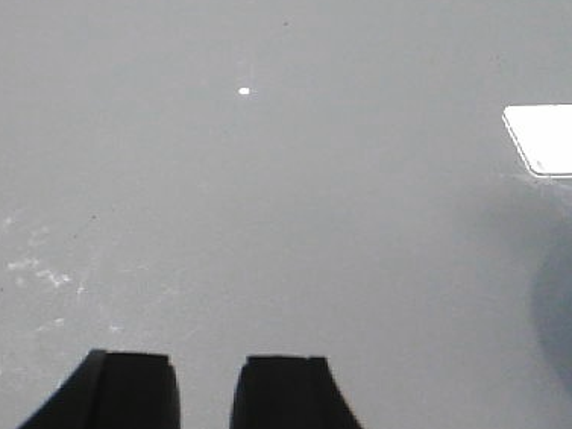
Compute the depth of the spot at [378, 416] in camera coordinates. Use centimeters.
Roughly 35.9 centimeters.
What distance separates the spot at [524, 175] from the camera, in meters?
About 0.494 meters.
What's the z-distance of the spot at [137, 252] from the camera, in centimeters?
It's about 41.5 centimeters away.
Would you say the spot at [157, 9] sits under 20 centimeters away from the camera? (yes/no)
no
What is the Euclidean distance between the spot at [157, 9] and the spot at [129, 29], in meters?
Approximately 0.036 meters.
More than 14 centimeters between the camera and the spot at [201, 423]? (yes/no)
yes
